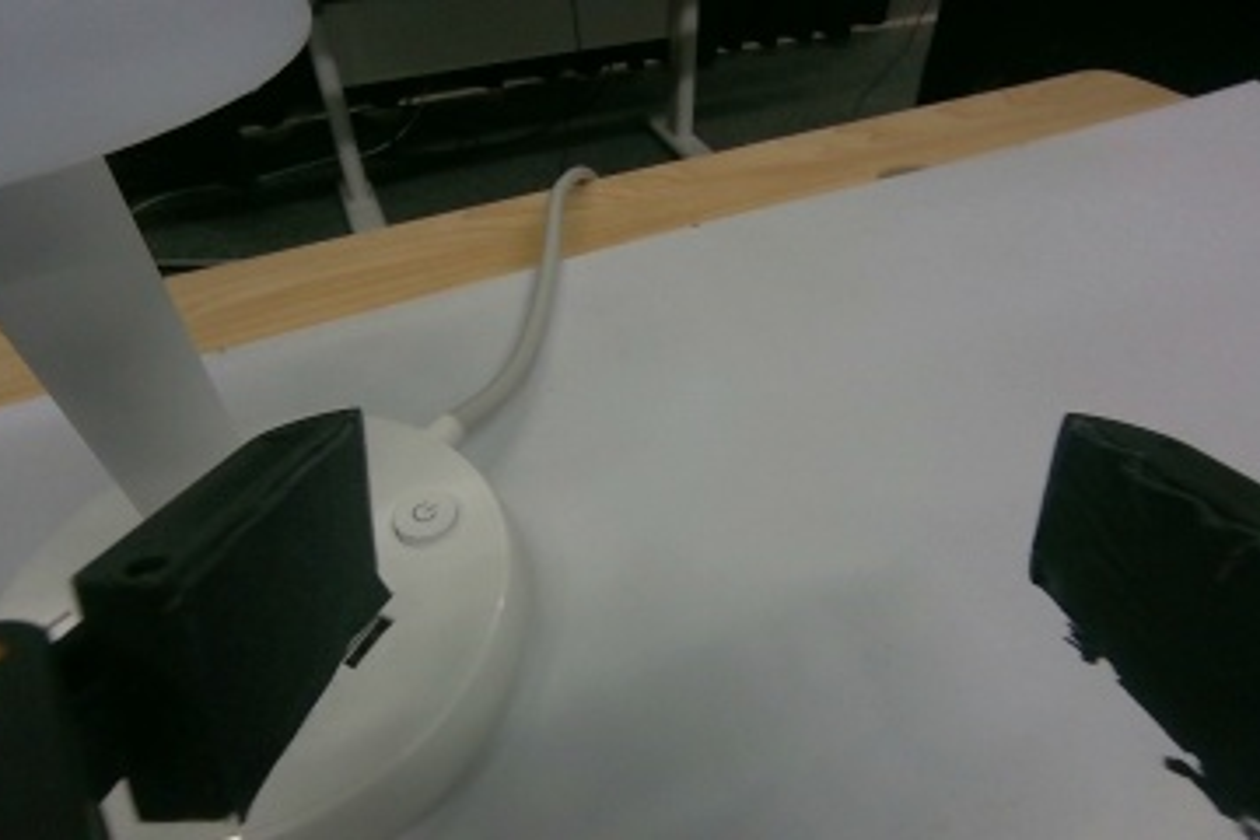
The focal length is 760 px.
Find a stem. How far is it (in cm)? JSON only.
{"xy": [82, 334], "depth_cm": 11.4}
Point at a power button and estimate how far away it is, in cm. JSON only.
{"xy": [425, 516], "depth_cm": 18.5}
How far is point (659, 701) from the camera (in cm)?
18.3
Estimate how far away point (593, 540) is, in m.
0.218
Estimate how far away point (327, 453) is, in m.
0.083
